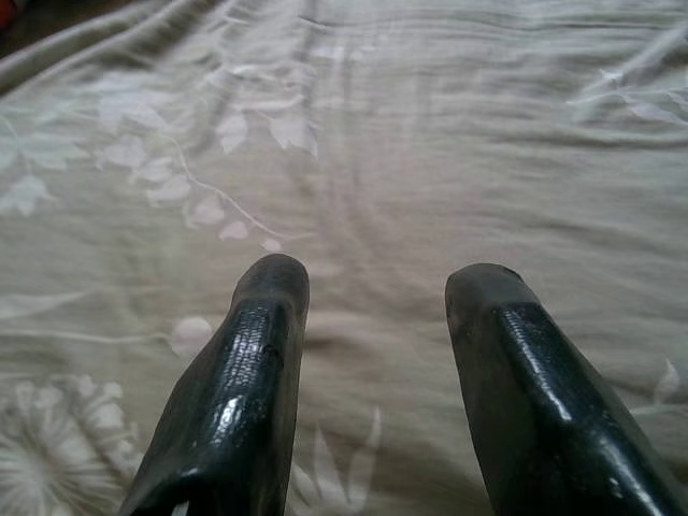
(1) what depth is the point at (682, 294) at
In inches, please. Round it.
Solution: About 9 in
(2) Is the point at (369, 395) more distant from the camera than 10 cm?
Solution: Yep
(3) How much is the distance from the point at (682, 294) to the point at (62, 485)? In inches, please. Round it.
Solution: About 12 in
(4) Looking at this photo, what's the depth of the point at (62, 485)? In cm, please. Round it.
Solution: About 18 cm
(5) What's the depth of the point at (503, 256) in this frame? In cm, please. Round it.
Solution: About 23 cm
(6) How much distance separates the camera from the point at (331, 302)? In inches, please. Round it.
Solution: About 9 in
